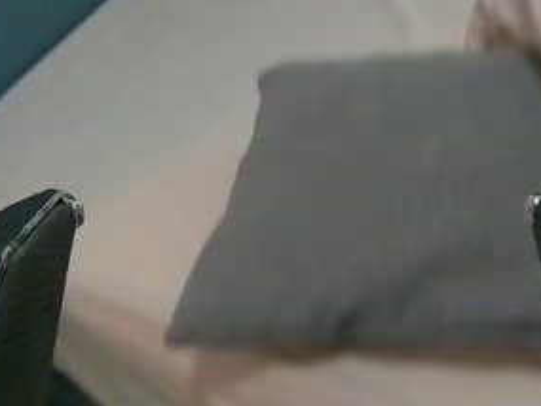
(1) Tell me which of the spot at [494, 52] and the spot at [429, 23] sits nearer to the lens.
Solution: From the camera's viewpoint, the closer of the spot at [494, 52] and the spot at [429, 23] is the spot at [494, 52].
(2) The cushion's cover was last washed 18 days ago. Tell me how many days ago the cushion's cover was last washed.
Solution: The cushion's cover was last washed 18 days ago.
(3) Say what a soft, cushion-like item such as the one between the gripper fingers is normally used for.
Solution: resting or leaning on
(4) what is distance of the spot at [209, 296] to the camera
Roughly is fine.
Solution: Relative to the camera, the spot at [209, 296] sits at a depth of 548 millimeters.
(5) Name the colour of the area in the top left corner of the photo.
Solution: The area in the top left corner is teal.
(6) By what amount is the spot at [169, 308] deeper than the small grey pillow at [403, 194]? Roughly is fine.
Solution: The distance from the camera to the spot at [169, 308] exceeds that to the small grey pillow at [403, 194] by 131 millimeters.
(7) I want to know how far the spot at [264, 370] is from the camera. Roughly is fine.
Solution: Relative to the camera, the spot at [264, 370] sits at a depth of 583 millimeters.
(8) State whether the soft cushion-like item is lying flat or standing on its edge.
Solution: lying flat
